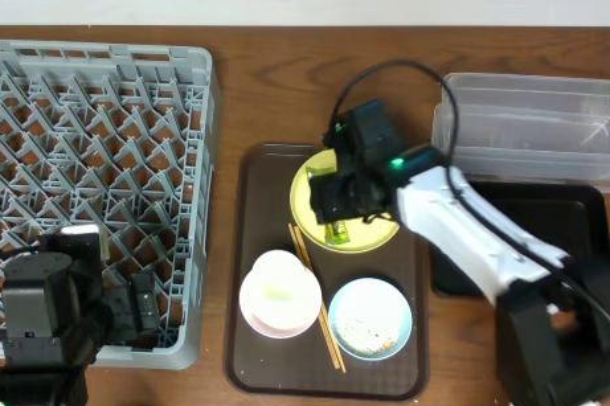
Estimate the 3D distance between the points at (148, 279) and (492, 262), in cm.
35.0
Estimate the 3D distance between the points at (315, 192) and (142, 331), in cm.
29.9
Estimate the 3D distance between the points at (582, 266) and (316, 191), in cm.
39.6
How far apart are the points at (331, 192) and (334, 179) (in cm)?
1.8
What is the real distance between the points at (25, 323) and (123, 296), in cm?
13.5
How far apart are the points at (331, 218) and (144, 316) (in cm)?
27.9
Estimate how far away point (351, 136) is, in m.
0.71
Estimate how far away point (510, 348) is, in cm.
48.5
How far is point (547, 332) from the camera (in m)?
0.46
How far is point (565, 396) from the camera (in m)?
0.47
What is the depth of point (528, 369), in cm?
46.9
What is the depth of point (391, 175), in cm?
62.2
